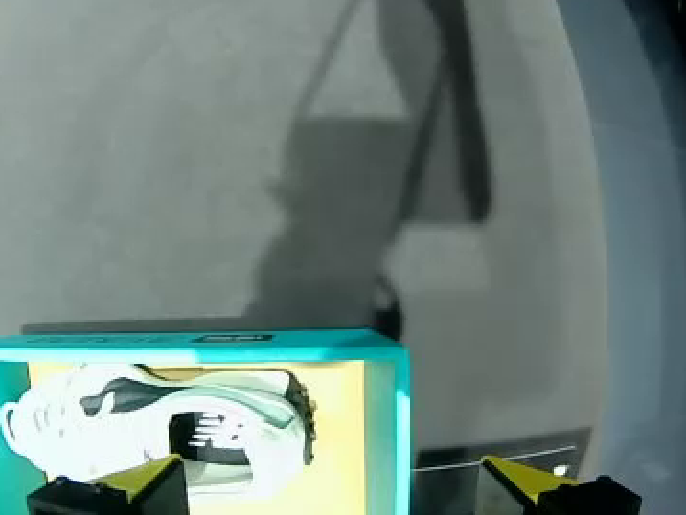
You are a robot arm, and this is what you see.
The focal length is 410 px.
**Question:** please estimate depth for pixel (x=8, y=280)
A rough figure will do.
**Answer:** 33 centimetres

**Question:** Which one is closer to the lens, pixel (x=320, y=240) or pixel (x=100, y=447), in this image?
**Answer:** pixel (x=100, y=447)

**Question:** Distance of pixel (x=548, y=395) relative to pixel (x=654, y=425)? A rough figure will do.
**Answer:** 20 centimetres

